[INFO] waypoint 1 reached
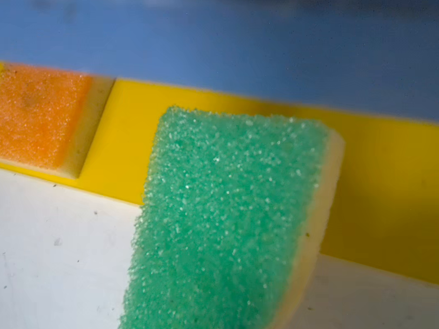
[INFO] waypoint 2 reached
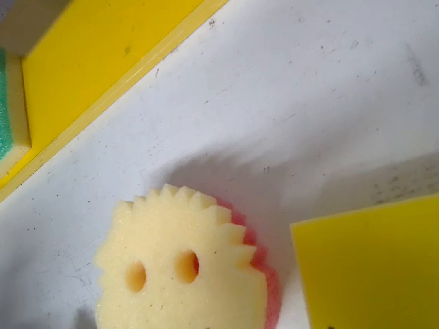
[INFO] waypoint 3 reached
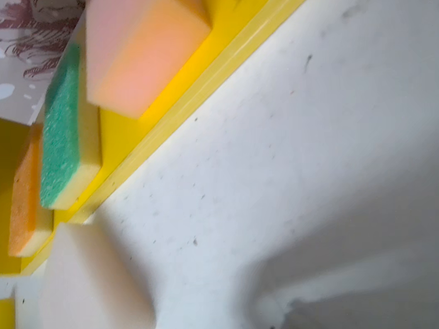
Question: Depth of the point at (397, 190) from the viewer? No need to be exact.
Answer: 3 in

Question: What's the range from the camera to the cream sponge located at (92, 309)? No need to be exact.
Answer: 6 in

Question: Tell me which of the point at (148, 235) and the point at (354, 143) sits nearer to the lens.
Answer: the point at (354, 143)

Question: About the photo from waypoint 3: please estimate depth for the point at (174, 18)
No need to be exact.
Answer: 5 in

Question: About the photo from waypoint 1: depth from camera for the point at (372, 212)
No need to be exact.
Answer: 5 in

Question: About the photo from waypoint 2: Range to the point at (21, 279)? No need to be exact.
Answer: 11 in

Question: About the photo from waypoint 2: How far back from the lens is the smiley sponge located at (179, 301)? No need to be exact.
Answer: 5 in

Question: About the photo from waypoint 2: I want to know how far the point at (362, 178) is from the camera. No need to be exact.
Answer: 5 in

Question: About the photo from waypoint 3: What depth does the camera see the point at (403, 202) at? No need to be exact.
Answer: 3 in

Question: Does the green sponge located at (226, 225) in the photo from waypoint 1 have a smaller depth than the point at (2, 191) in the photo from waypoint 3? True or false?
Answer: true

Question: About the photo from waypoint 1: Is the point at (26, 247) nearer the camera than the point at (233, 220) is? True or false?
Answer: false

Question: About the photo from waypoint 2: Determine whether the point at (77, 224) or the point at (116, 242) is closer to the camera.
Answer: the point at (116, 242)

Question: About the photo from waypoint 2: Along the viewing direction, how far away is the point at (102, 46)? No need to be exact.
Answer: 10 in

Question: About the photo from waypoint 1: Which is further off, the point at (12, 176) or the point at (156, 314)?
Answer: the point at (12, 176)

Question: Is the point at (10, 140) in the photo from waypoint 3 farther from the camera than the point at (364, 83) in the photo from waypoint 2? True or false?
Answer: true

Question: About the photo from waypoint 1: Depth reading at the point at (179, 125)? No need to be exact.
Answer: 4 in

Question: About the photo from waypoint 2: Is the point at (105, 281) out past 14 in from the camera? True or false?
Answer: false

